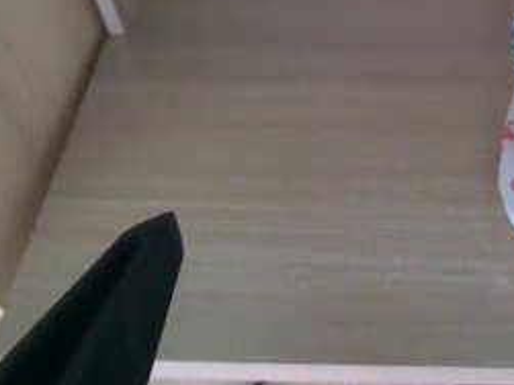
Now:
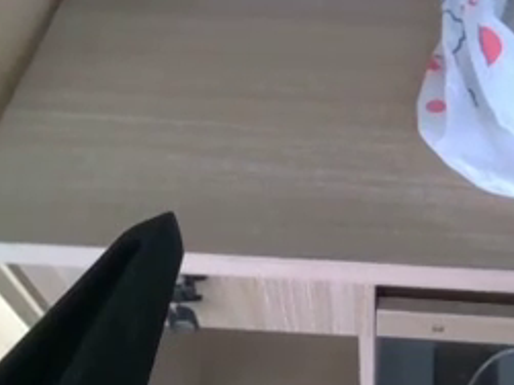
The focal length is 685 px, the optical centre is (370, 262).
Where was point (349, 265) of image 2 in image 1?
[434, 369]
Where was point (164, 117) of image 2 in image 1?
[219, 201]
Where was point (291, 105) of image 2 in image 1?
[356, 181]
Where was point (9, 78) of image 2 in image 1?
[45, 161]
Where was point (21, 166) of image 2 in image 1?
[69, 266]
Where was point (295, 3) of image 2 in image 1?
[346, 61]
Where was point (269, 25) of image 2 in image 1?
[321, 88]
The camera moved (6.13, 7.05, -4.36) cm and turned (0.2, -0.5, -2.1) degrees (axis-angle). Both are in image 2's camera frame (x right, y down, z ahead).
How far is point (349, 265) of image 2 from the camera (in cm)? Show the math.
Same point in image 1: (434, 369)
Lens distortion: small
With the camera's turn undone = (434, 369) rotated by (-0.2, 0.5, 2.1) degrees = (436, 374)
Shift in y = 374 − 265 = 109 px
Pixels from centre = 374 − 262 = 112 px
Depth = (focal length × move down − pixels from centre × move ahead) ÷ shift = (685 × 7.05 − 112 × (-4.36)) ÷ 109 = (4829.25 − (-488.32)) ÷ 109 = 5317.57 ÷ 109 = 48.8 cm
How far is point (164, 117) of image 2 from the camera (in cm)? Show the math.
Same point in image 1: (219, 201)
Lens distortion: small
With the camera's turn undone = (219, 201) rotated by (-0.2, 0.5, 2.1) degrees = (228, 198)
Shift in y = 198 − 117 = 81 px
Pixels from centre = 198 − 262 = -64 px
Depth = (focal length × move down − pixels from centre × move ahead) ÷ shift = (685 × 7.05 − (-64) × (-4.36)) ÷ 81 = (4829.25 − 279.04) ÷ 81 = 4550.21 ÷ 81 = 56.2 cm
